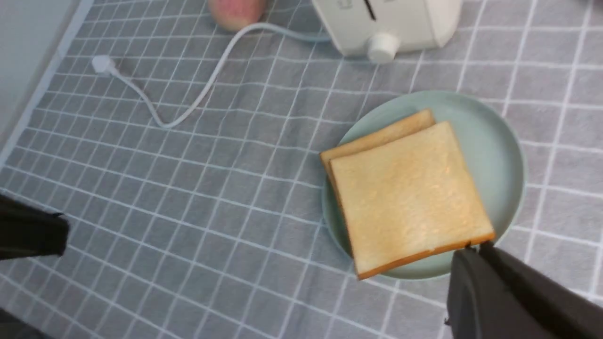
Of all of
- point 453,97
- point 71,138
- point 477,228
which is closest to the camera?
point 477,228

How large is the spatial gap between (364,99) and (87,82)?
55.8 centimetres

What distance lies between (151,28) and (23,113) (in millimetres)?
338

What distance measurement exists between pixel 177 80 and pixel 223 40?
93 mm

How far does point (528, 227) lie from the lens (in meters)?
0.356

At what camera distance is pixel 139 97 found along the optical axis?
682mm

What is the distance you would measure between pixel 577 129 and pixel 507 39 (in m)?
0.117

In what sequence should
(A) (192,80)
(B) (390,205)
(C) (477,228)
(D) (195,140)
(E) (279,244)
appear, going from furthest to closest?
(A) (192,80) > (D) (195,140) > (E) (279,244) > (B) (390,205) > (C) (477,228)

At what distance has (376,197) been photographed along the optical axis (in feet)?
1.259

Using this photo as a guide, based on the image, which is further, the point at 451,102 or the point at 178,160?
the point at 178,160

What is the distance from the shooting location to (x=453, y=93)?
409mm

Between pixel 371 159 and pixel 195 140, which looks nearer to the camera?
pixel 371 159

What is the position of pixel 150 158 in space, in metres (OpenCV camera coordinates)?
(-0.230, -0.027, 0.615)

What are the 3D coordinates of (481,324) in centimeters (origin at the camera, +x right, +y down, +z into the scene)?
(3.2, 2.7, 8.0)

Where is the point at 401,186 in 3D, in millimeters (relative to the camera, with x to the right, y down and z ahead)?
(81, 8, 379)

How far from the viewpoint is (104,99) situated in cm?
73.0

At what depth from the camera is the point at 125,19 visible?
801 mm

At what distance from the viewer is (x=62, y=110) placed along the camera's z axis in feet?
2.568

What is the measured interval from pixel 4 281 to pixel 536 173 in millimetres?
746

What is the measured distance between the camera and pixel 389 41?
0.426 metres

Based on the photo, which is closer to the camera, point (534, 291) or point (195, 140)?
point (534, 291)

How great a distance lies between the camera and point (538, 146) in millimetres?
378

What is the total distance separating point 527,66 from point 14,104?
962mm
